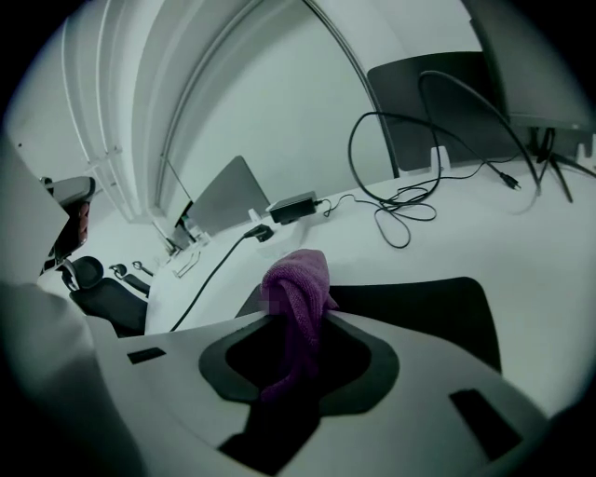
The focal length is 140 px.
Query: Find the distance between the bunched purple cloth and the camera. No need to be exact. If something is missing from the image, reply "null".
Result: 4 inches
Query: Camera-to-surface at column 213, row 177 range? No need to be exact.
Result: 38 inches
